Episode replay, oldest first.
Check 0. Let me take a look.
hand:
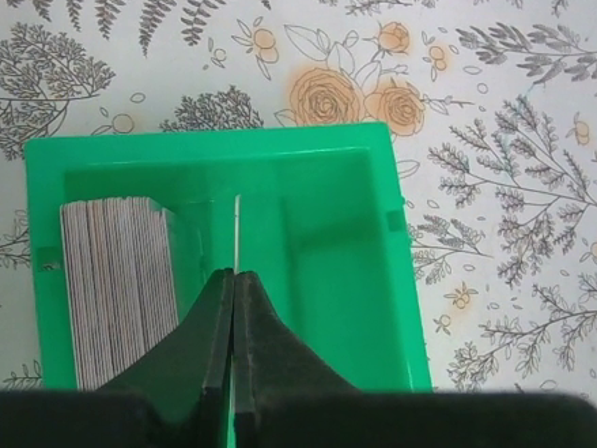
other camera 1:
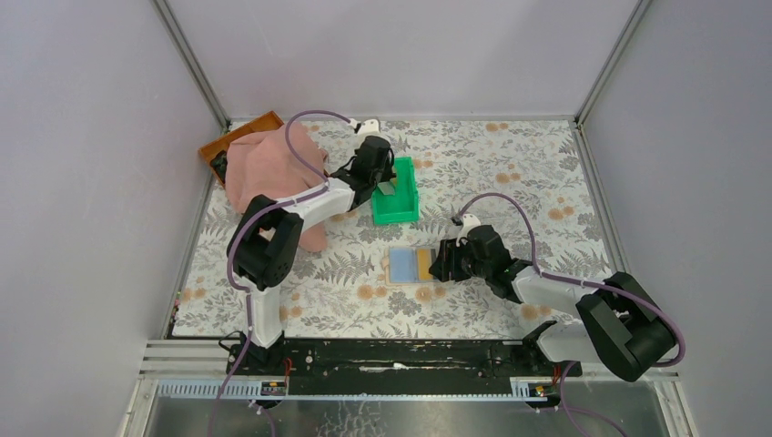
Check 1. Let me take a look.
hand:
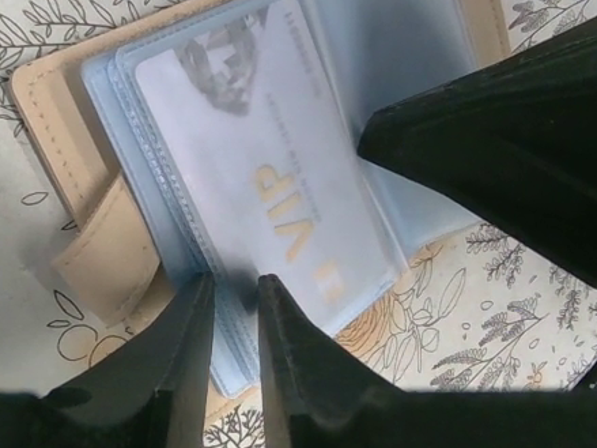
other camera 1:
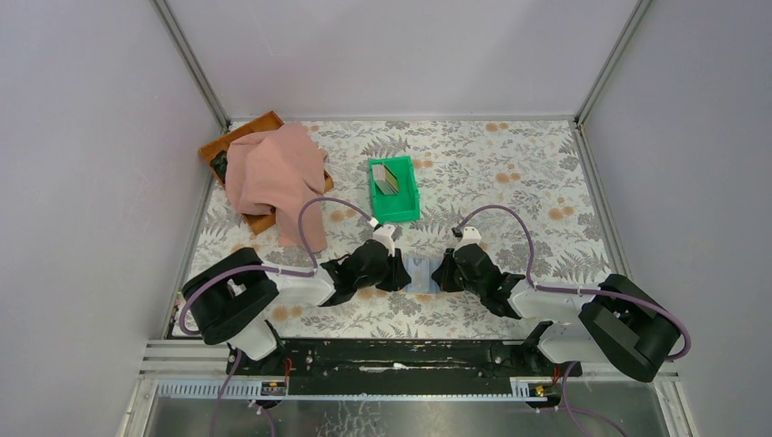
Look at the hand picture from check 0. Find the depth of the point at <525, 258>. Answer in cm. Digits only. 32.1
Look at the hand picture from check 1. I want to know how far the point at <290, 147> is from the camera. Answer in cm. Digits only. 16.0
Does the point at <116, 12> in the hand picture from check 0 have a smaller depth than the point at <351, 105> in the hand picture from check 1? no
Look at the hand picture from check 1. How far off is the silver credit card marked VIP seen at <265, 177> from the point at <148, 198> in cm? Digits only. 3.2
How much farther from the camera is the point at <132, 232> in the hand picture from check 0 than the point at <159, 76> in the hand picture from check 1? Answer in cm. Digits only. 2.9
